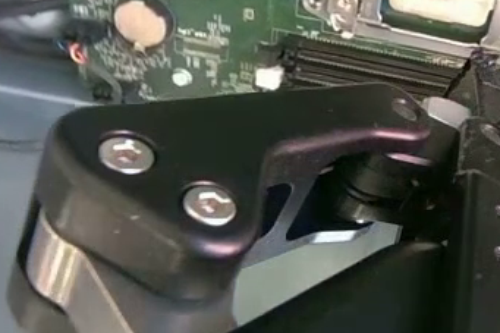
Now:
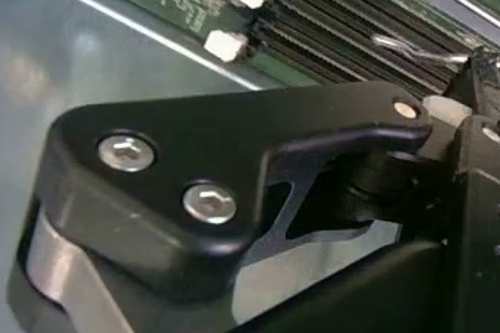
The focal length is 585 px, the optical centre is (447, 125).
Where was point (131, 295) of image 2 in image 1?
on the gripper
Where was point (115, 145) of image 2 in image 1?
on the gripper
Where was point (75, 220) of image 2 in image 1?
on the gripper
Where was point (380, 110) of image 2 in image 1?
on the gripper
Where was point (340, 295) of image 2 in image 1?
on the gripper
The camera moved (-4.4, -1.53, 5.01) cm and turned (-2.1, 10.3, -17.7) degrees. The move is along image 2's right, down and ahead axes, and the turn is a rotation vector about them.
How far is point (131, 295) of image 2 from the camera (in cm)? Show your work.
Same point in image 1: it moves with the camera, so can't triangulate
Estimated depth: about 6.6 cm
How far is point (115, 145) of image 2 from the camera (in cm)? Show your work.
Same point in image 1: it moves with the camera, so can't triangulate
Estimated depth: about 7.1 cm
